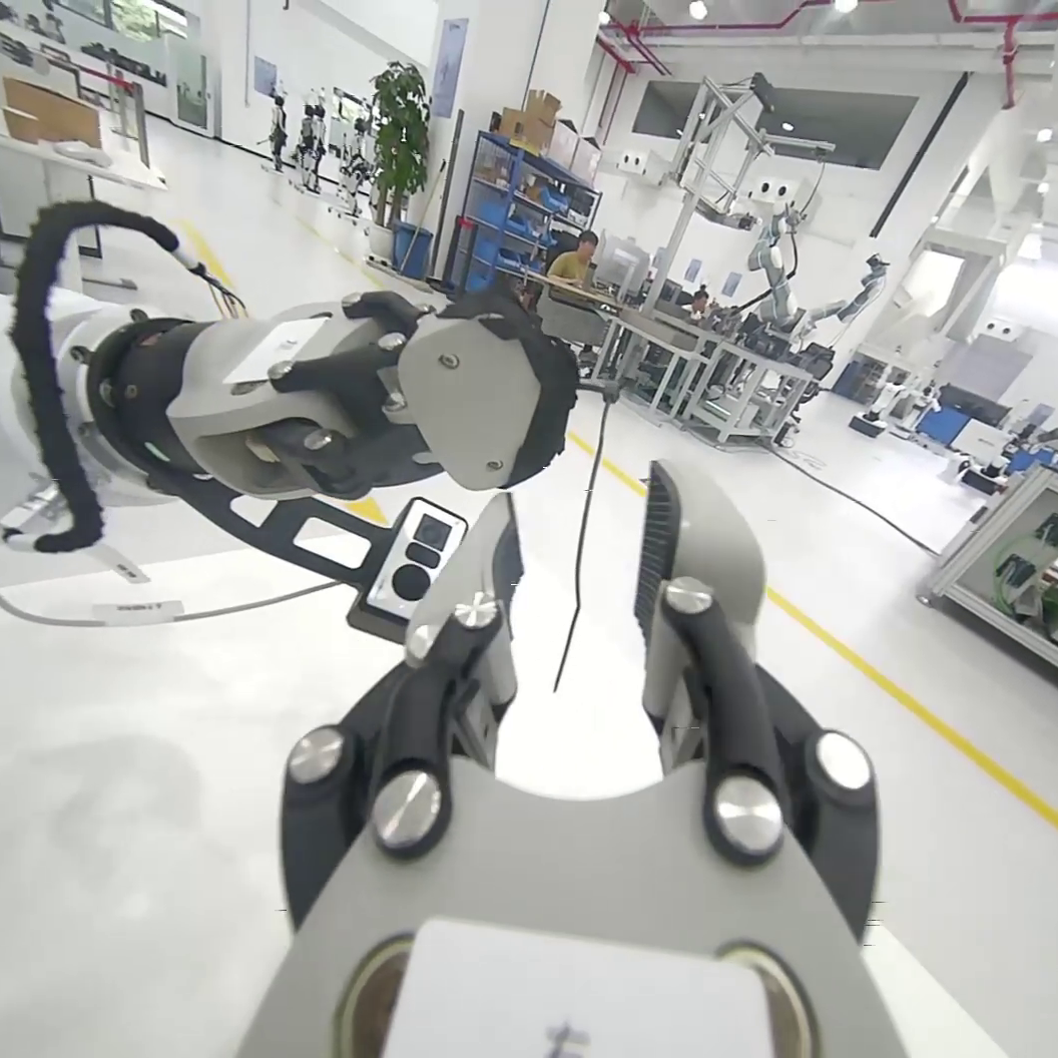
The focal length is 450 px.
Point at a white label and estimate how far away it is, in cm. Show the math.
Location: (483, 990)
Edge pixels: (402, 988), (762, 988)
Span in pixels = 762 - 402 = 360 px
Physical span ≈ 3.4 cm
Depth = focal length × physical span / span in pixels = 450 × 3.4 / 360 = 4.2 cm
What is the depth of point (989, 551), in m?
2.454
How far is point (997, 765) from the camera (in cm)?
164.5
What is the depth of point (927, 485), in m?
5.045
